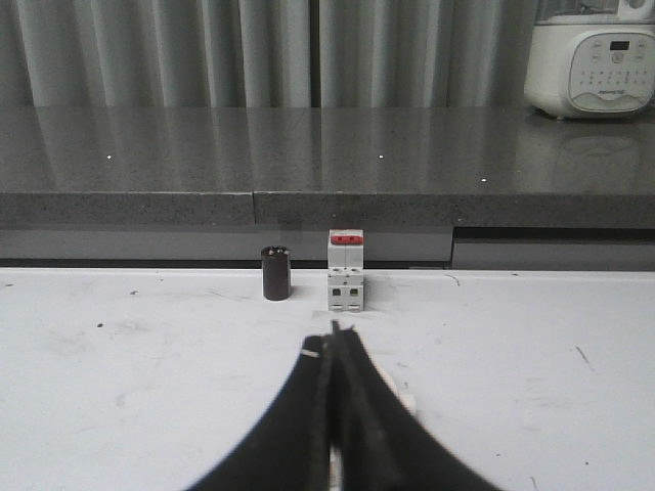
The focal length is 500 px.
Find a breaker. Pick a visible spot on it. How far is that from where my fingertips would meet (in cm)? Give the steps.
Where the fingertips would meet: pixel (337, 371), depth ≈ 11.7 cm
Breaker: pixel (347, 270), depth ≈ 49.7 cm
Forward = object depth - fingertip depth = 49.7 - 11.7 = 38.0 cm
Right of the fingertips ≈ 2.0 cm
Down from the fingertips ≈ 0.5 cm
Straight-line distance = √(forward² + right² + down²) = √(38.0² + 2.0² + 0.5²) = 38.1 cm
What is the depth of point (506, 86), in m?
1.169
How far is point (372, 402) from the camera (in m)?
0.082
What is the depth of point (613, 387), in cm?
40.0
